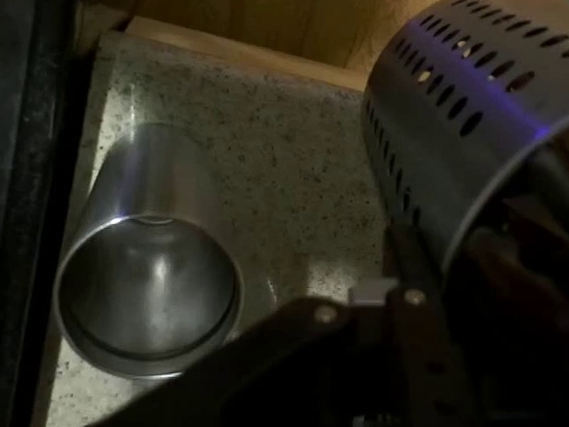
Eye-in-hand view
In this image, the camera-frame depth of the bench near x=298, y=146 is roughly 18.0 inches.
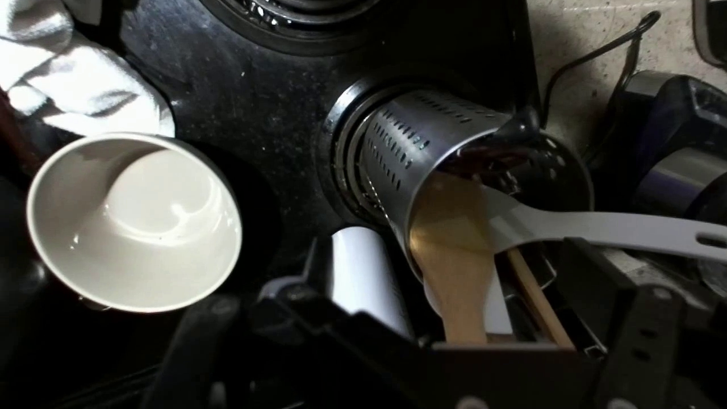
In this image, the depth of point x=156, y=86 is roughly 14.5 inches.
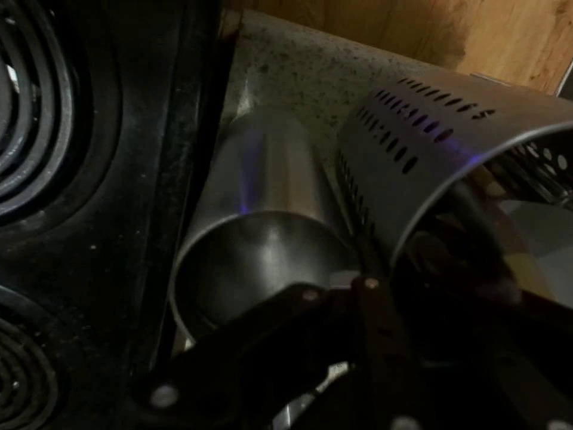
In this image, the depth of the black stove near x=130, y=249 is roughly 12.6 inches.
